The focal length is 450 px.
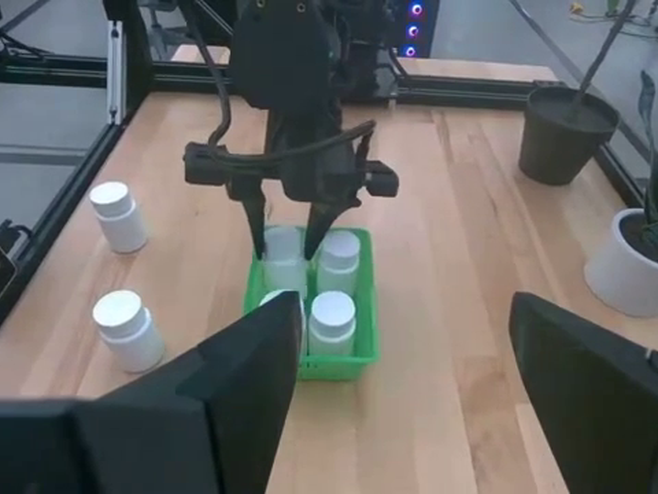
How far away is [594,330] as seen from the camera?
7.8 centimetres

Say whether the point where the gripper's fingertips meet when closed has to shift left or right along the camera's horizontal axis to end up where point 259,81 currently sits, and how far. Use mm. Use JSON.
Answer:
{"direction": "left", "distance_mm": 61}

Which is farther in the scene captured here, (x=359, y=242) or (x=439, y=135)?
(x=439, y=135)

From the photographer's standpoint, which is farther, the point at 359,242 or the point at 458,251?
the point at 458,251

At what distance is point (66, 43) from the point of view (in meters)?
2.756

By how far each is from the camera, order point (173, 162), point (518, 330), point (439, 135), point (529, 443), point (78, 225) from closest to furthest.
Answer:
point (518, 330), point (529, 443), point (78, 225), point (173, 162), point (439, 135)

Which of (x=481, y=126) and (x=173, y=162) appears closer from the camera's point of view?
(x=173, y=162)

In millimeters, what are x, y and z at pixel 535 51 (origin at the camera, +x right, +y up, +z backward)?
(1486, 1405, -3079)

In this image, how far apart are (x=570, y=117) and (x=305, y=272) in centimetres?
42.0

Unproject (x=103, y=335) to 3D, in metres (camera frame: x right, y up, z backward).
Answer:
(-0.179, -0.071, -0.368)

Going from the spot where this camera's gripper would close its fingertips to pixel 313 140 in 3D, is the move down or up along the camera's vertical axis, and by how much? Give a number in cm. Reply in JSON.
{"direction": "up", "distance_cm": 9.7}

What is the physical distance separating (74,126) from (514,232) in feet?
7.413

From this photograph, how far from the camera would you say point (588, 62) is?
2.976m

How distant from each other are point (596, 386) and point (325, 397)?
0.343 m

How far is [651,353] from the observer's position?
0.067 metres

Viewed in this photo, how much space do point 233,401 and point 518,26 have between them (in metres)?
4.058

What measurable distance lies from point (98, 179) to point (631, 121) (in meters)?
2.810

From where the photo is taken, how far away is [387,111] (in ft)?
2.416

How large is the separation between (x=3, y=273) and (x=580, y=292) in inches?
23.32

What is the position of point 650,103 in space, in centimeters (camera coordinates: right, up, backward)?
(28.6, 12.7, -37.2)

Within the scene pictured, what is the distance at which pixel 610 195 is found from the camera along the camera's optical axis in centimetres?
59.6

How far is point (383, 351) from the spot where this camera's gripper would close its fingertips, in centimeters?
32.8

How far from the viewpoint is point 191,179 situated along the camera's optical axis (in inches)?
13.51

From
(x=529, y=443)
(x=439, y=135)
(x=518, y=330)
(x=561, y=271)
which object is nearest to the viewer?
(x=518, y=330)

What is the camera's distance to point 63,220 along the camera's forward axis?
0.543 metres

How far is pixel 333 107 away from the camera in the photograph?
13.30 inches

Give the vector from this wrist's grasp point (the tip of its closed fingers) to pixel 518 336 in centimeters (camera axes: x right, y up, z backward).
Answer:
(2.4, -0.2, 1.2)
